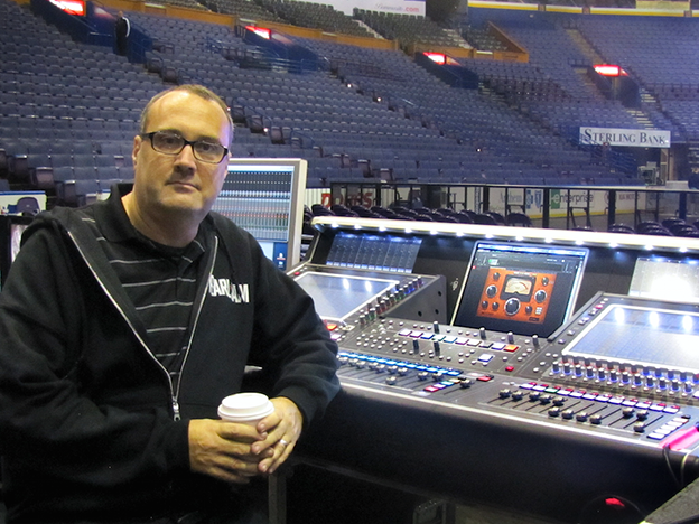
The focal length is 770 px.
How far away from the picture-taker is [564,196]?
11.1 m

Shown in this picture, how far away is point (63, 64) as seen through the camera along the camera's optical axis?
40.6 ft

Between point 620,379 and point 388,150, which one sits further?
point 388,150

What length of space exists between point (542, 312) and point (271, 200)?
1.05 m

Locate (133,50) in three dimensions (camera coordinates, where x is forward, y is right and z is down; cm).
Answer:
(1436, -397, -390)

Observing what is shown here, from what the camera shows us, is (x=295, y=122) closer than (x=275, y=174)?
No

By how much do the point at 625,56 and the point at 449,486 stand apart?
23790 millimetres

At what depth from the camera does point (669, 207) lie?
8111 mm

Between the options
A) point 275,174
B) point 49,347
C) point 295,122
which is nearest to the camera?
point 49,347

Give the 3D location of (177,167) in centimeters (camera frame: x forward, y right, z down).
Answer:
(158, -35, -19)

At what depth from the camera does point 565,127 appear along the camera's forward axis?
19.8m

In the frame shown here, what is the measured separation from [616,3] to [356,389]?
87.0 feet

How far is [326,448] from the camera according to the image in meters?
2.15

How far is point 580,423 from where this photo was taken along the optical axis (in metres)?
1.59

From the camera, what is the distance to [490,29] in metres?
24.3

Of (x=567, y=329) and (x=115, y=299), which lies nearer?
(x=115, y=299)

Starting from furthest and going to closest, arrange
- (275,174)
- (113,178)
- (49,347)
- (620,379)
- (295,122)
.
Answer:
(295,122) → (113,178) → (275,174) → (620,379) → (49,347)

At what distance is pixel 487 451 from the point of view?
1.74m

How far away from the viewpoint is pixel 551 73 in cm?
2241

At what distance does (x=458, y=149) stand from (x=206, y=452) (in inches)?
595

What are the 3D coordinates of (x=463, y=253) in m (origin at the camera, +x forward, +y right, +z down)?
(2.46, 0.37, -0.03)

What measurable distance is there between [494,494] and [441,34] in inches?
886

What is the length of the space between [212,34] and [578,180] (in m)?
8.75
